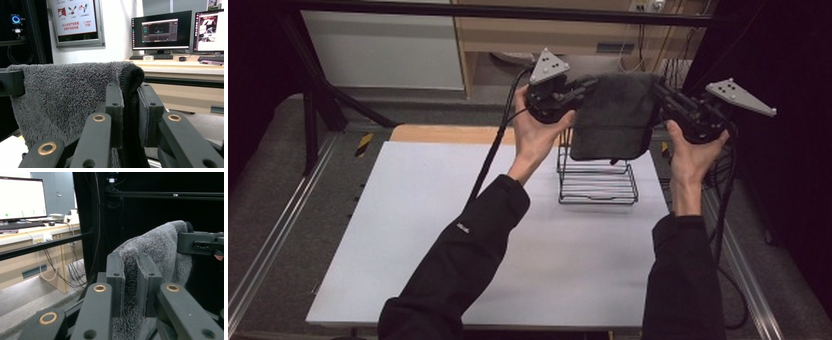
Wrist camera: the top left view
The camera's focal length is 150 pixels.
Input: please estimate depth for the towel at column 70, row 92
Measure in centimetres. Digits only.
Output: 12.3
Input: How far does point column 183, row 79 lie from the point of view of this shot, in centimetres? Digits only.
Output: 93.4
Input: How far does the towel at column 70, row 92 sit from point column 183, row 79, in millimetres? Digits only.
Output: 942
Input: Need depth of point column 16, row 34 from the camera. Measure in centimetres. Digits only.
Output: 143.1
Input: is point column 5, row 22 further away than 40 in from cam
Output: yes
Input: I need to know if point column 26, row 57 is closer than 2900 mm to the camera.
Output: yes
